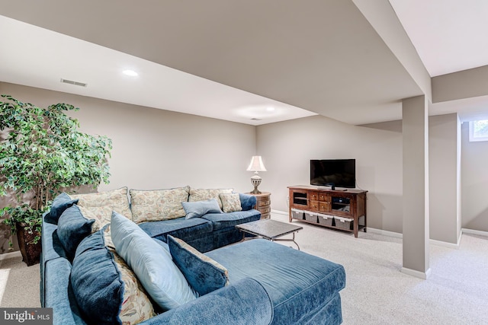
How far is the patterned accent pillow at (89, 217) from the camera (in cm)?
210.7
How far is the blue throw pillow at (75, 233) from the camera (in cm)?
150.1
